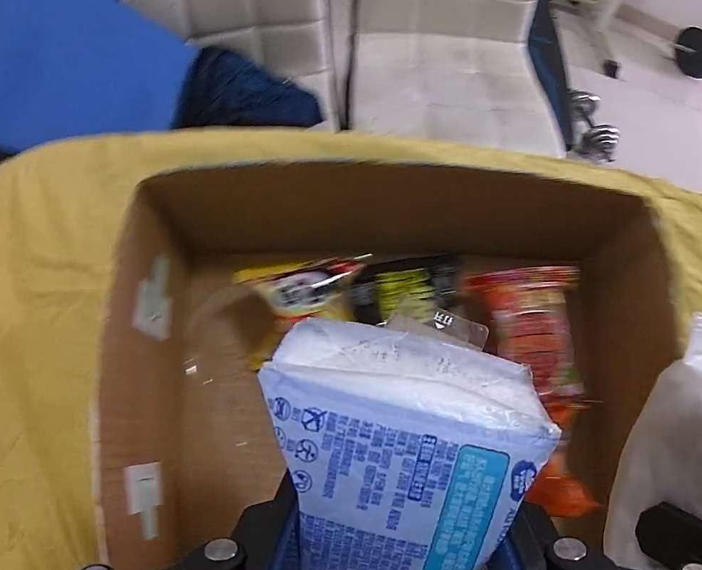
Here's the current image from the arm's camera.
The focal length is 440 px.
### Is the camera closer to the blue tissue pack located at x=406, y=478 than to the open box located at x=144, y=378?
Yep

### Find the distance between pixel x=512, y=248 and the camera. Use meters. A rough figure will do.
0.32 m

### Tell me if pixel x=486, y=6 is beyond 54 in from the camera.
Nope

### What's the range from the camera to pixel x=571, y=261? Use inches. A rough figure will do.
13 in

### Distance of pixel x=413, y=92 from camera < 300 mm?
Nope

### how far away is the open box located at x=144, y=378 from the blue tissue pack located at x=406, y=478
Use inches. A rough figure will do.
9 in

